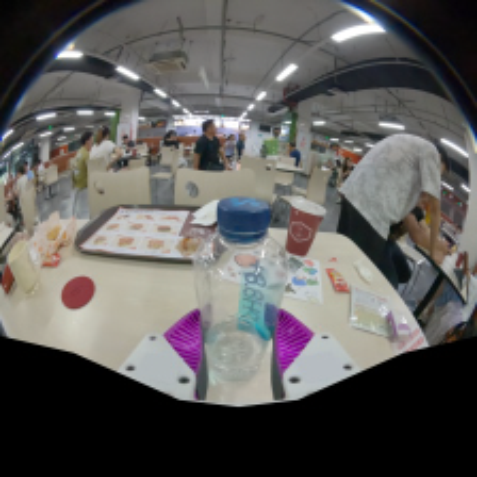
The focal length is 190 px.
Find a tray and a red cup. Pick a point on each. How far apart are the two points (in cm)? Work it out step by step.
Tray: at (92, 226), depth ~ 41.8 cm
Red cup: at (307, 218), depth ~ 39.3 cm
Offset across the image ~ 58.5 cm
Depth offset = 41.8 - 39.3 = 2.5 cm
Total distance = sqrt(offset across the image**2 + depth offset**2) = sqrt(58.5**2 + 2.5**2) = 58.6 cm
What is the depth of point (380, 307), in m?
0.295
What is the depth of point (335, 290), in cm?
34.6
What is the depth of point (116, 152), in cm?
156.4
